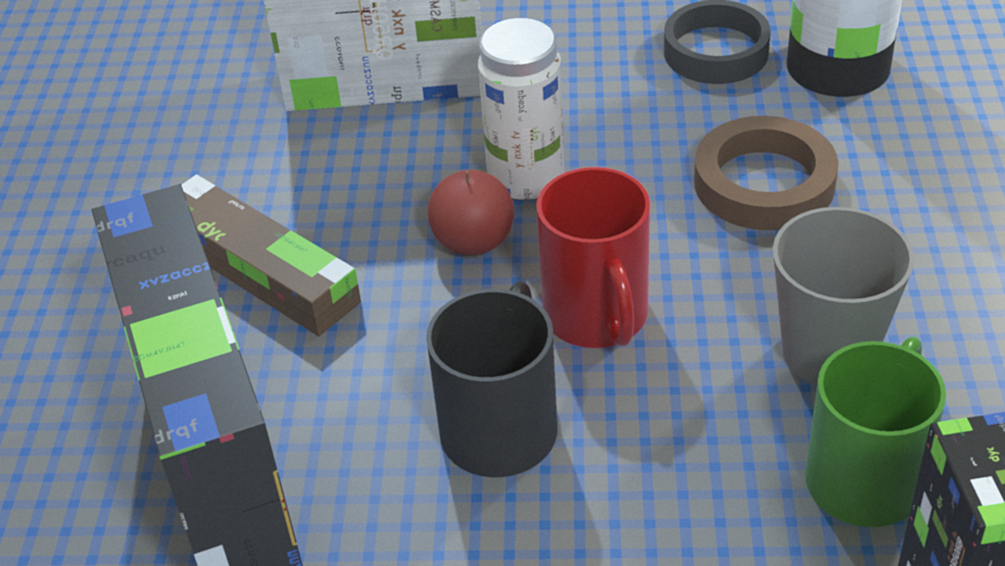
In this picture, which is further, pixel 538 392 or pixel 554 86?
pixel 554 86

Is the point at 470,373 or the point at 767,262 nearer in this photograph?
the point at 470,373

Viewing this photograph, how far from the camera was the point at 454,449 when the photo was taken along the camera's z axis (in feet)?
3.17

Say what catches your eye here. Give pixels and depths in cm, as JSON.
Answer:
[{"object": "jar", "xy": [521, 105], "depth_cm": 109.0}]

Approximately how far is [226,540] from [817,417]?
1.189ft

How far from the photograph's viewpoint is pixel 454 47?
48.24 inches

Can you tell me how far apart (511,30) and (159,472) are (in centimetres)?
40.8

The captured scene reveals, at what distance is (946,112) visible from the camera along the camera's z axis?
1.21 meters

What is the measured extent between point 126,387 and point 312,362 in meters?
0.13

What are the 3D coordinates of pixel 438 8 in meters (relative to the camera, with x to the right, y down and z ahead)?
(-0.052, -0.224, 1.197)

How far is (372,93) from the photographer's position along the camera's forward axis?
1.25 m

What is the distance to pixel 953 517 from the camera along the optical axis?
0.70 m

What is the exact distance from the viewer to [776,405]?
39.35 inches

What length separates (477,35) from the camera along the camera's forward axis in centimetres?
121.8

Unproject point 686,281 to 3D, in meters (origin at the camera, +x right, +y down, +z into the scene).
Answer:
(0.136, -0.001, 1.089)

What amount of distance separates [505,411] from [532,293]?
182 millimetres

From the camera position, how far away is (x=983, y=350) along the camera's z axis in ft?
3.36

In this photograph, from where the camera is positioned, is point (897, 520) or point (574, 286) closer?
point (897, 520)
